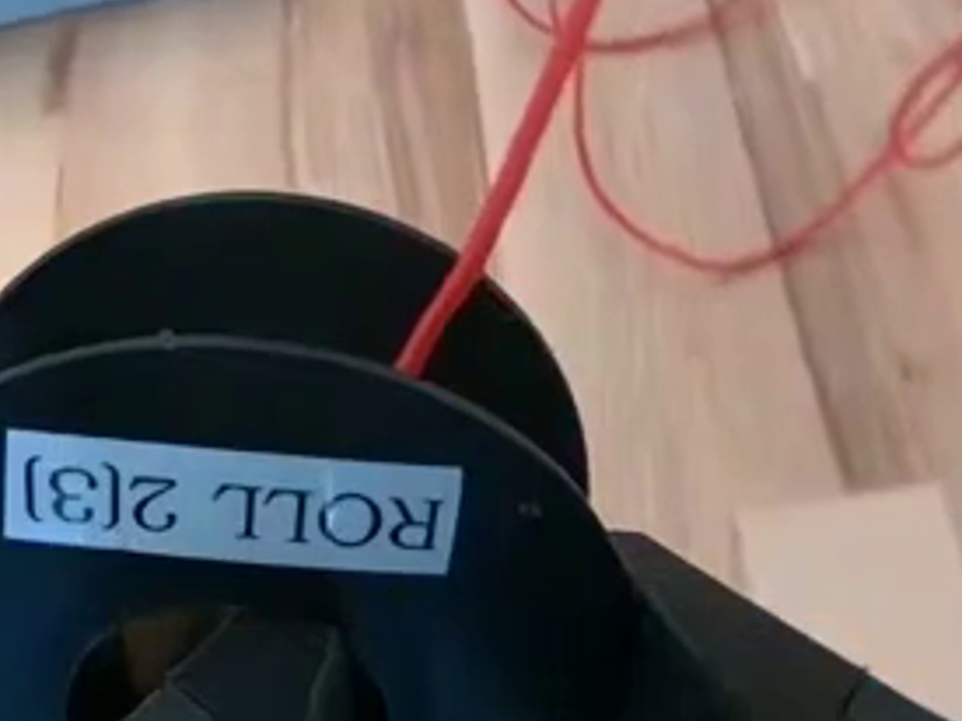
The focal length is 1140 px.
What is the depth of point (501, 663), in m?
0.090
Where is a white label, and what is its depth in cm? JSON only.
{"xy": [103, 495], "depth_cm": 8.5}
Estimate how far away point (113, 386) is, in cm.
8.1
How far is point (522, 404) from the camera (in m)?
0.109
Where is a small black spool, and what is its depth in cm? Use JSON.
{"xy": [243, 302], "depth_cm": 10.3}
